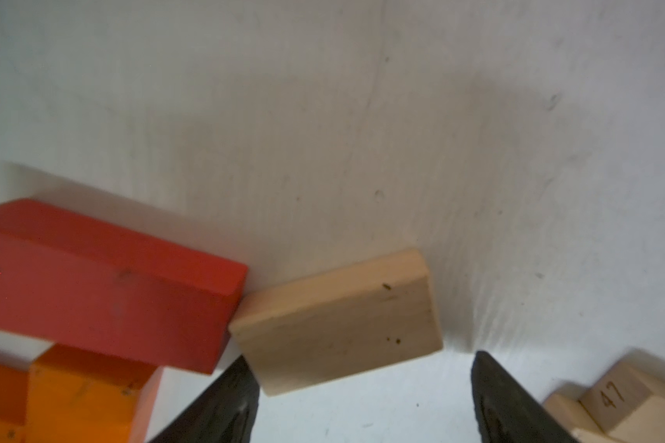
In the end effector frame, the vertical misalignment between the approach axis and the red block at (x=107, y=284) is 0.045 m up.
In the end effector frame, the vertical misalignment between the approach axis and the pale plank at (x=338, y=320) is 0.030 m up.
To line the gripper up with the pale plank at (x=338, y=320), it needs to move 0.008 m left.
